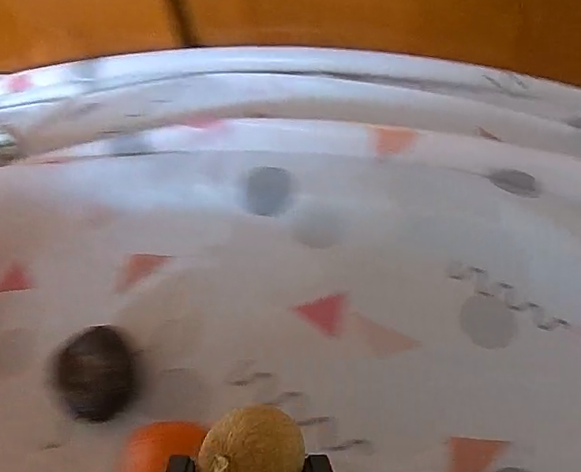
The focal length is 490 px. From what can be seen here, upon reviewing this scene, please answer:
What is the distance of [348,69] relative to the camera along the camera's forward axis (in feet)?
1.120

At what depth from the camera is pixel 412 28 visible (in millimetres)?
328

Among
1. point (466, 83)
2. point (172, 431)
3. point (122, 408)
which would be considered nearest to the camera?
point (172, 431)

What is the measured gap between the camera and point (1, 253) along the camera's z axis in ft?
0.895

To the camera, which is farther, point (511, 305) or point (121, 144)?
point (121, 144)

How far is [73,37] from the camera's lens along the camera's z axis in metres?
0.399

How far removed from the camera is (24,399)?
0.200m

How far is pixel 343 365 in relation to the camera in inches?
8.01

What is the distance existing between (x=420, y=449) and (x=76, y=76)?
1.318ft

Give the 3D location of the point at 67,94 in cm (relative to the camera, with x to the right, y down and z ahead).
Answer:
(-20.2, -14.2, 41.0)

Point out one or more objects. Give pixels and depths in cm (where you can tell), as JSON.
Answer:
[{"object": "orange", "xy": [157, 456]}, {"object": "small round tan-brown fruit", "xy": [252, 462], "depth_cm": 9.9}, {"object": "dark round fruit", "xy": [94, 373], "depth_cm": 18.6}]

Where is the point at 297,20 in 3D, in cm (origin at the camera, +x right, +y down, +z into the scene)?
(0.9, -16.7, 34.8)

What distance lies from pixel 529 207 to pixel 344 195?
9.9cm

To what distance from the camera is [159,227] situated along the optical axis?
272 millimetres

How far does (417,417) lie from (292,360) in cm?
6.0

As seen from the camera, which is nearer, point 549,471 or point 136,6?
point 549,471

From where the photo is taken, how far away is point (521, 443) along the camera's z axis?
6.65 inches

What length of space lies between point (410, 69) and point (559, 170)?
0.453 ft
